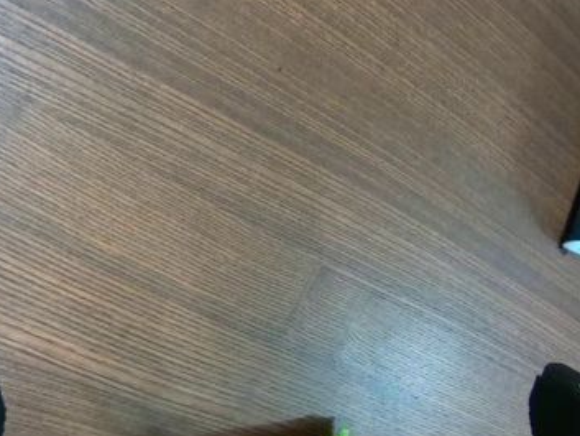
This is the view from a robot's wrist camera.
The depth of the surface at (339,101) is 28 cm.
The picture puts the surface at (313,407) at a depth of 30 cm.
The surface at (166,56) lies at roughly 24 cm from the camera.
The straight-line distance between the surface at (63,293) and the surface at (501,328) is 26 cm.
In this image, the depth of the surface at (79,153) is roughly 23 cm.
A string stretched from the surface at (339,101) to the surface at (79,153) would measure 13 cm.
